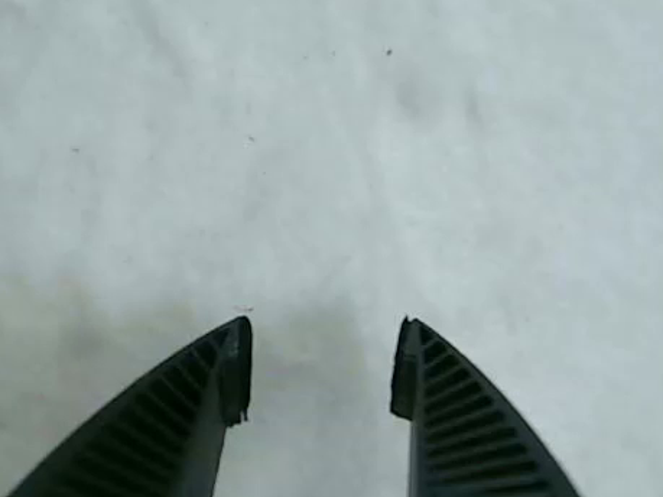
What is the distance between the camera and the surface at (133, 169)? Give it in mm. I'd estimate 149 millimeters.
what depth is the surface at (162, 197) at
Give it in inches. Estimated at 5.9 inches.
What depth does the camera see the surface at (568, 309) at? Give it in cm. The surface at (568, 309) sits about 17.1 centimeters away.
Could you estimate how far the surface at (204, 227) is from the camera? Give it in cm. Close to 15.2 centimeters.
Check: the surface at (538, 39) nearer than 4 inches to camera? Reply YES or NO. NO
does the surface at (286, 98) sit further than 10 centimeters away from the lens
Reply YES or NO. YES
